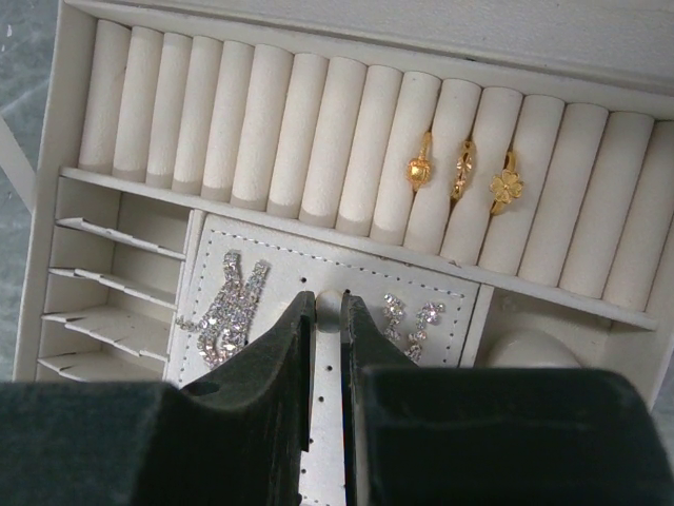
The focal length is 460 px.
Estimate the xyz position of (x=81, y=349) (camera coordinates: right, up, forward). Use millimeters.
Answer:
(-113, -43, 205)

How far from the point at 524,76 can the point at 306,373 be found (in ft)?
0.361

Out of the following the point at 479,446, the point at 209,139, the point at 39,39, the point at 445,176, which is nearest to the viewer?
the point at 479,446

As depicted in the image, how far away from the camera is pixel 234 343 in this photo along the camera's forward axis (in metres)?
0.170

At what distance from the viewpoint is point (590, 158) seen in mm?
143

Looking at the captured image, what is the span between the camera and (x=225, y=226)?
0.171 m

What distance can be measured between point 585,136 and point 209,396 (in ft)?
0.443

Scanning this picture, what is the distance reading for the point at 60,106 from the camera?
0.177m

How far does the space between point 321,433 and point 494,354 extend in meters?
0.069

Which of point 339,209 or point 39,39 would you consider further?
point 39,39

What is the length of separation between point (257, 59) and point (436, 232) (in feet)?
0.297

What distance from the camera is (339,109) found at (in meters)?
0.162

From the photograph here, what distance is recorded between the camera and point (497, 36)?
5.27 inches

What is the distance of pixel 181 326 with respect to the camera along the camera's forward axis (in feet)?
0.568

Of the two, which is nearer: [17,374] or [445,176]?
[445,176]

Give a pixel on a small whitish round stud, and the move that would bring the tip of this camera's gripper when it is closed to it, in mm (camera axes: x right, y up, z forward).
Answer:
[329,309], offset (-1, -1, 9)

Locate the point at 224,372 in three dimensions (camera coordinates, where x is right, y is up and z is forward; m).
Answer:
(-0.021, -0.023, 0.087)

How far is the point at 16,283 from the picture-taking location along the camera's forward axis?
0.296 metres
